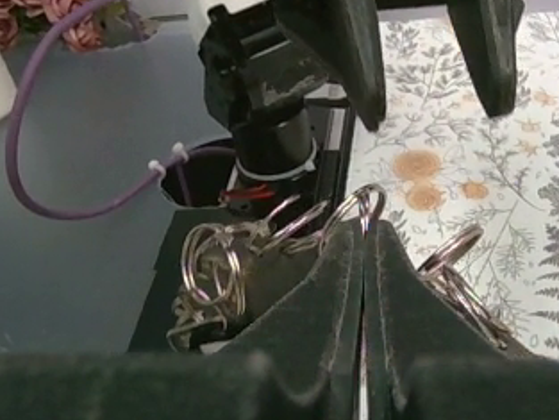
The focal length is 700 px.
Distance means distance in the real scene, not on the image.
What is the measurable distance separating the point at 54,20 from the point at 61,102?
0.109 m

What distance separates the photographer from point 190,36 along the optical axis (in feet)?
2.668

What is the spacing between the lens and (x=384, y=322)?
0.295 ft

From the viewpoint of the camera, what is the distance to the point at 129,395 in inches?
1.36

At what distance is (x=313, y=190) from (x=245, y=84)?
0.113m

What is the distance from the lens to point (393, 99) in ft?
2.088

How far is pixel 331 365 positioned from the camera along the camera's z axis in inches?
2.99

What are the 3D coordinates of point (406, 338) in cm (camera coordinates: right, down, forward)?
(1.5, 1.5, 8.4)

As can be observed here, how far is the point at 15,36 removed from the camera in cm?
84.7

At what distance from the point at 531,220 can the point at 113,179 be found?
1.150 feet

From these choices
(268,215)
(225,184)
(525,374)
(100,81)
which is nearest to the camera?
(525,374)

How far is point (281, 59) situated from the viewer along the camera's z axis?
0.481 meters

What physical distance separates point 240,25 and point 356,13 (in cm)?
32.1

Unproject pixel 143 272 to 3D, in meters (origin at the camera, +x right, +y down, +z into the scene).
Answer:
(-0.096, 0.044, 0.529)

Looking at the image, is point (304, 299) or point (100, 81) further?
point (100, 81)

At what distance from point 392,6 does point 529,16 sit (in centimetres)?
55.9

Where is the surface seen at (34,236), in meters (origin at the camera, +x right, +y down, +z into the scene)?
(-0.191, 0.020, 0.585)

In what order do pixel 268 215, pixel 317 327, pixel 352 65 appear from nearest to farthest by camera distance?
pixel 317 327 → pixel 352 65 → pixel 268 215

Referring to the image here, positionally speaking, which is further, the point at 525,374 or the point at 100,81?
the point at 100,81

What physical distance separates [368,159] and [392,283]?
0.478 metres

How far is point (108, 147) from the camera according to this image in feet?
2.185

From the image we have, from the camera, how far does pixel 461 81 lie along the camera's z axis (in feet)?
2.090

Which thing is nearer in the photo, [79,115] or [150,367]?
[150,367]
